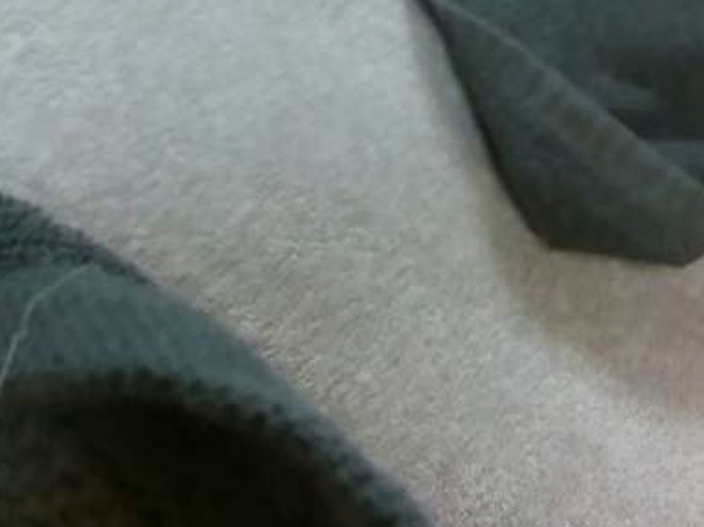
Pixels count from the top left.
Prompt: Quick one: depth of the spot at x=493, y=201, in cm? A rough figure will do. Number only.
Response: 36

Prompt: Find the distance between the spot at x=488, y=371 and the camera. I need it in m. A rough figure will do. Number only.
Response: 0.34

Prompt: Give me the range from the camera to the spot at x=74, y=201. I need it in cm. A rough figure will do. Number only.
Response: 31

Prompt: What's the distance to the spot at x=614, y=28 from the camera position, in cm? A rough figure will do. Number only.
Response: 35

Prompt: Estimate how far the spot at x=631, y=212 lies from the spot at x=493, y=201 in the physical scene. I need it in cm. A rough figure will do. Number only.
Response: 4

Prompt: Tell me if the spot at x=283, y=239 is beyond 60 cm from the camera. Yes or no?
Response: no

